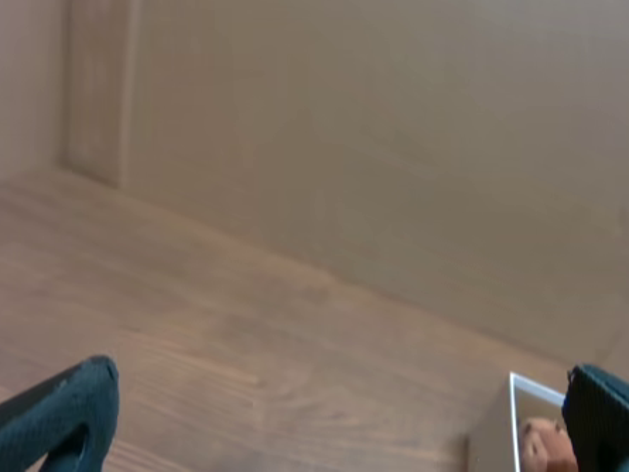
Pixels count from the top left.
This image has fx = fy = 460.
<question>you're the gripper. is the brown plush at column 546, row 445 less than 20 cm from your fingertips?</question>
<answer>no</answer>
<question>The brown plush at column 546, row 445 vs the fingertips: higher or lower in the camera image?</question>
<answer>lower</answer>
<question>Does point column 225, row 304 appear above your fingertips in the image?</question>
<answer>yes</answer>
